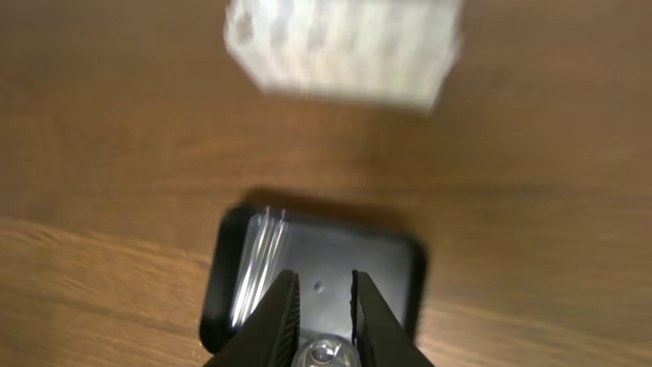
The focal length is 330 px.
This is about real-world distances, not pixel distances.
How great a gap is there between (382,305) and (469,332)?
0.261 meters

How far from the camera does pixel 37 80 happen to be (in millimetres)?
411

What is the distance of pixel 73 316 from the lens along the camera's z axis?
35.5 cm

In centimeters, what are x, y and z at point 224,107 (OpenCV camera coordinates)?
(-11.1, -8.6, 36.2)

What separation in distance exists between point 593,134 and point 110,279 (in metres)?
0.498

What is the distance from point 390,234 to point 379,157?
0.248 ft

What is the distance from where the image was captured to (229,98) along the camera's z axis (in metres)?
0.362

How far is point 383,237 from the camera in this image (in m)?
0.312

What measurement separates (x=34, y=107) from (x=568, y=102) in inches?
23.31

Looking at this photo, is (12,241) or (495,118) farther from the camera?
(12,241)

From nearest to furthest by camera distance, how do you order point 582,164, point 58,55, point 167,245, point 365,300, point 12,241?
point 365,300, point 582,164, point 167,245, point 12,241, point 58,55

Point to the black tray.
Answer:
[392, 275]

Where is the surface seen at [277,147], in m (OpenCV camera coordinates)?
(-0.051, -0.041, 0.345)

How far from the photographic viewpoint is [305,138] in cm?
34.2

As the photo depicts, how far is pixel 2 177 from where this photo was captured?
397 mm

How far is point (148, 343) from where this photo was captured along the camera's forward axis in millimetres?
336

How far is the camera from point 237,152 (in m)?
0.351

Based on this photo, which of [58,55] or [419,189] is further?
[58,55]
